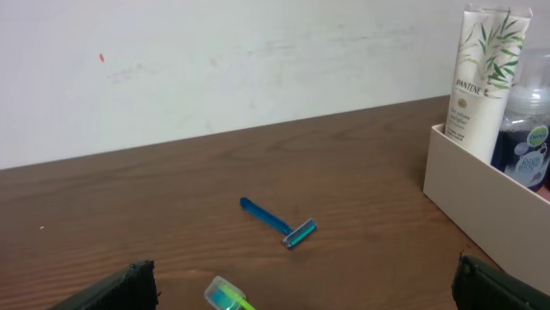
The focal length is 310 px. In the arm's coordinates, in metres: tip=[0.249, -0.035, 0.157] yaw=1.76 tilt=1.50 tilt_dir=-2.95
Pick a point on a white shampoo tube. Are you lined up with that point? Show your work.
White shampoo tube: pixel (495, 24)
Where the gripper would land, going straight down: below the image
Offset right in the image ~ 0.169 m
Offset up in the image ~ 0.219 m
Image right, in the arm's axes = (cos(yaw), sin(yaw)) = (cos(1.76), sin(1.76)) = (-0.188, 0.982)
Image up, in the arm's axes = (-sin(yaw), cos(yaw)) = (-0.982, -0.188)
Move = offset right * image right + offset up * image up = 0.169 * (-0.188, 0.982) + 0.219 * (-0.982, -0.188) = (-0.247, 0.125) m
Goal = tip + move = (0.249, -0.035) + (-0.247, 0.125) = (0.002, 0.090) m
Distance to move = sqrt((-0.247)**2 + 0.125**2) = 0.277 m
Lined up (within 0.02 m)? 0.277 >= 0.02, so no
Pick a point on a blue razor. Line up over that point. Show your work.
Blue razor: pixel (297, 235)
Where the gripper would land, going straight down: below the image
Offset right in the image ~ -0.012 m
Offset up in the image ~ 0.187 m
Image right, in the arm's axes = (cos(yaw), sin(yaw)) = (cos(1.76), sin(1.76)) = (-0.188, 0.982)
Image up, in the arm's axes = (-sin(yaw), cos(yaw)) = (-0.982, -0.188)
Move = offset right * image right + offset up * image up = -0.012 * (-0.188, 0.982) + 0.187 * (-0.982, -0.188) = (-0.181, -0.047) m
Goal = tip + move = (0.249, -0.035) + (-0.181, -0.047) = (0.068, -0.082) m
Distance to move = sqrt((-0.181)**2 + (-0.047)**2) = 0.187 m
Already lined up (within 0.02 m)? 0.187 >= 0.02, so no
